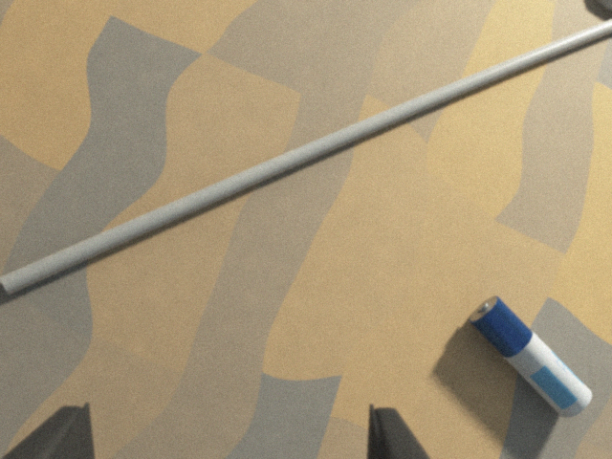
distance the surface at [283, 138] to the surface at [401, 402]:
11 cm
distance the battery at [531, 357] to the surface at [55, 109]:
19 cm
distance the surface at [461, 120] to the surface at [172, 252]:
13 cm
distance the surface at [482, 429] to the surface at [452, 388]:
2 cm
measured depth of the battery at [531, 357]:
22 cm
sensor-to-surface at [401, 402] distance:
21 cm
distance from camera to the surface at [55, 109]:
21 cm
